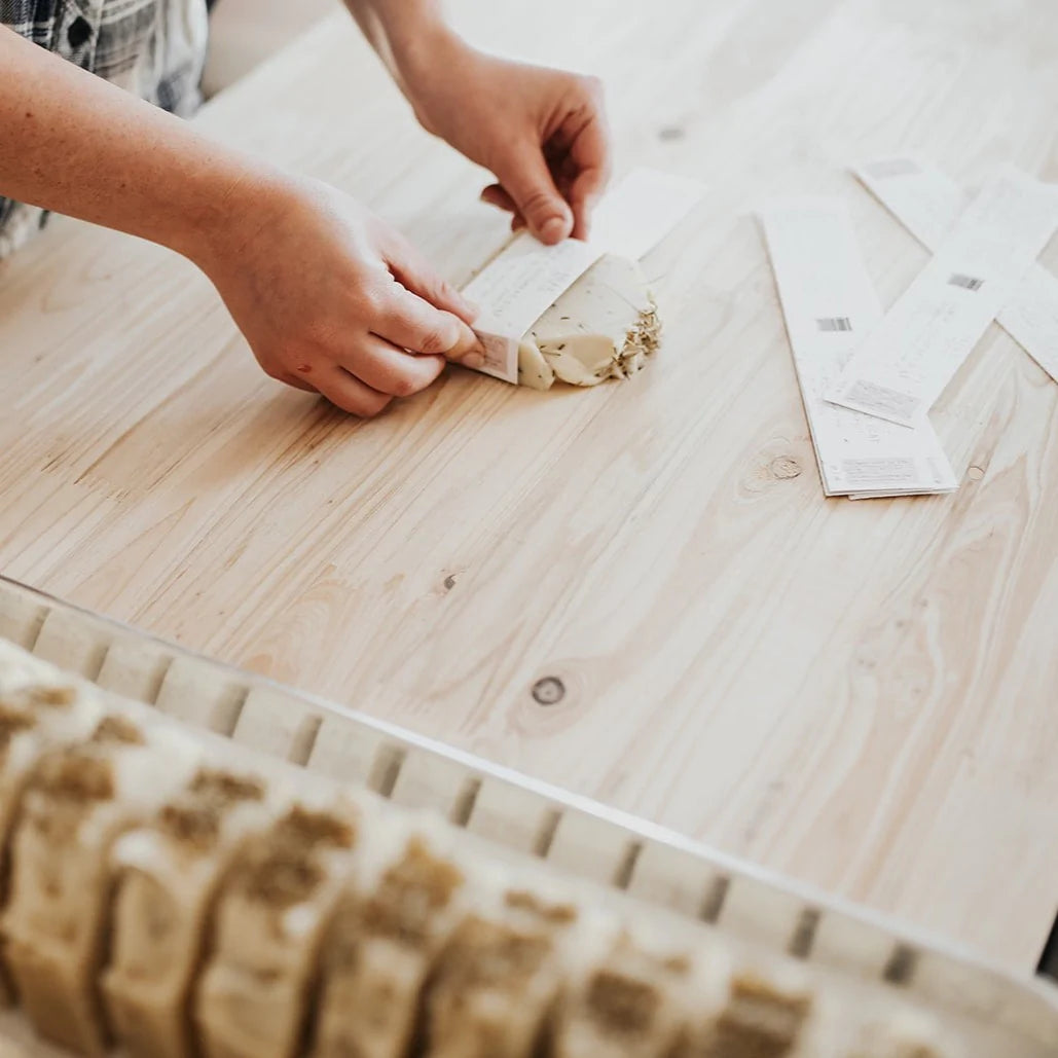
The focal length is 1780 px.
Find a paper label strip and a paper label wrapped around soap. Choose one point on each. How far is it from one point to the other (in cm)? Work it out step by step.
Paper label strip: pixel (827, 345), depth ≈ 95.9 cm
Paper label wrapped around soap: pixel (570, 260), depth ≈ 97.7 cm
Offset across the image ≈ 14.7 cm
Depth offset = 97.7 - 95.9 = 1.8 cm
Straight-line distance = √(offset across the image² + depth offset²) = √(14.7² + 1.8²) = 14.8 cm
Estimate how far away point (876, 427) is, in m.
0.910
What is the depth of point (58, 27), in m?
1.036
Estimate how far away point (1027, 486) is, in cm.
88.1
